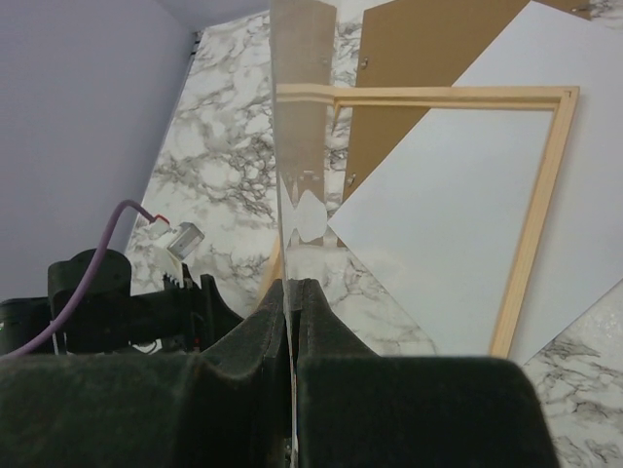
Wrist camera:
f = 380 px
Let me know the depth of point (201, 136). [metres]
0.773 metres
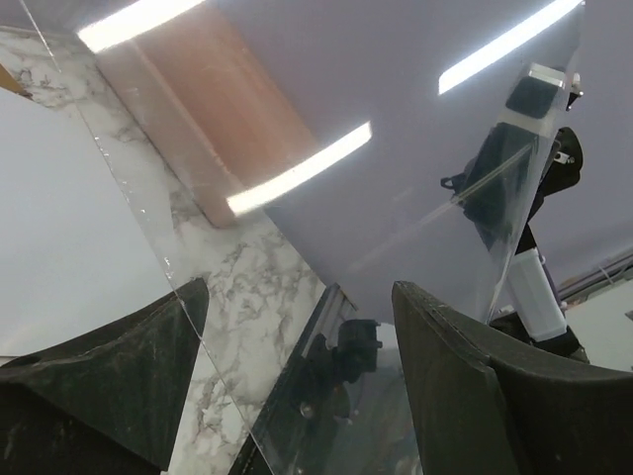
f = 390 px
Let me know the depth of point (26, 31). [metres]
0.642 metres
